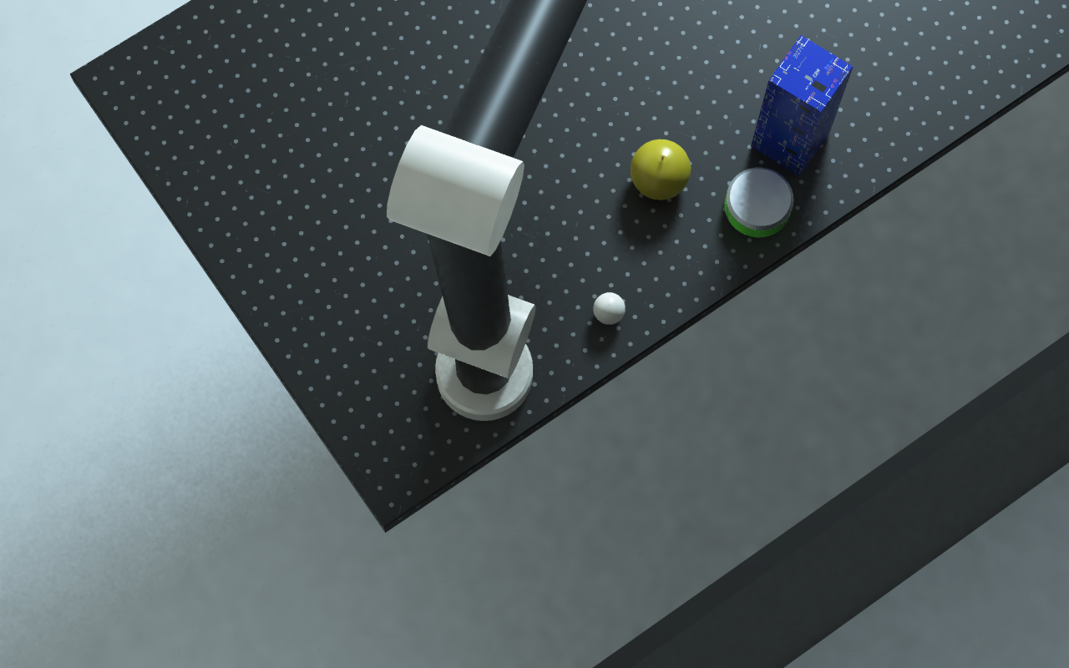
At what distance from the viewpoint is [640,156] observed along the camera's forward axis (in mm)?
2605

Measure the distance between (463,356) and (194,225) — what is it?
18.48 inches

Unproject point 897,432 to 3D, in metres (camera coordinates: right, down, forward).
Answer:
(0.616, 0.168, 3.530)

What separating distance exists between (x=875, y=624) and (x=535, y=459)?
0.627 metres

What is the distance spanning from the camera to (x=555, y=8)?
2015mm

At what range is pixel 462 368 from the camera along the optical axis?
2467 mm

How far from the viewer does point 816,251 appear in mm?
3629

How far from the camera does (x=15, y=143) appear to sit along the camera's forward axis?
368.1 centimetres

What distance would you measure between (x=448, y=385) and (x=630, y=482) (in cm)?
101.4

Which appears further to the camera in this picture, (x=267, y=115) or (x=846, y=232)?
(x=846, y=232)

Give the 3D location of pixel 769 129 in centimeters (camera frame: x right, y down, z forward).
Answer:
(29.4, -25.6, 259.7)

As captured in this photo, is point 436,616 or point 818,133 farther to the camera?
point 436,616

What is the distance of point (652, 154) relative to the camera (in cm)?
259.8

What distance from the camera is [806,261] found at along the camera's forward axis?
3.623 metres

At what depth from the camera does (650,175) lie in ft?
8.514

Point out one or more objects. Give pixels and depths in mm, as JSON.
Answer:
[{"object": "box", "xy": [800, 105], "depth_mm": 2490}, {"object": "ball", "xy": [609, 308], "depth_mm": 2567}]

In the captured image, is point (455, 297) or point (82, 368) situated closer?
point (455, 297)

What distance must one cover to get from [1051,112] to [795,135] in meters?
1.302
